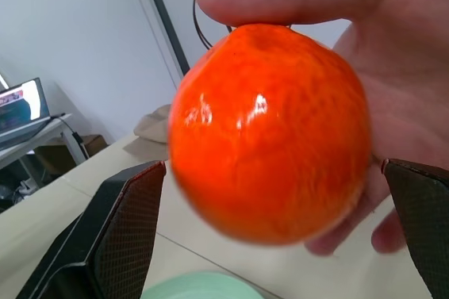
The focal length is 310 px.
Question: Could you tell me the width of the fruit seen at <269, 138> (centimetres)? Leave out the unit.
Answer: 6.4

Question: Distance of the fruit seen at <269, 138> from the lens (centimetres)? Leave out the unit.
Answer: 8.0

